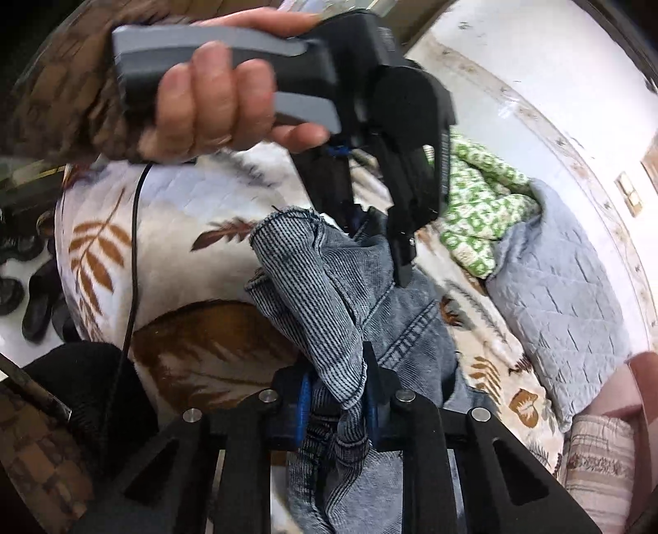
- Guess how far the surface at column 147, row 322 is from the lens. [centimetres]
- 12.3 cm
- the camera and the surface at column 371, row 198 less than 90 cm apart? (yes/no)
- Yes
- From where the camera stands, is the surface at column 522, row 196 or the surface at column 472, row 93 closer?
- The surface at column 522, row 196
- Distance, the surface at column 472, row 93 to the surface at column 147, row 322 (centimetres)?
- 119.5 cm
- How far are the surface at column 204, row 304 and the surface at column 522, row 196 from each other (centimetres)?
- 76.9 cm
- Camera distance of the surface at column 204, row 304 (centimetres)?
- 14.3 cm
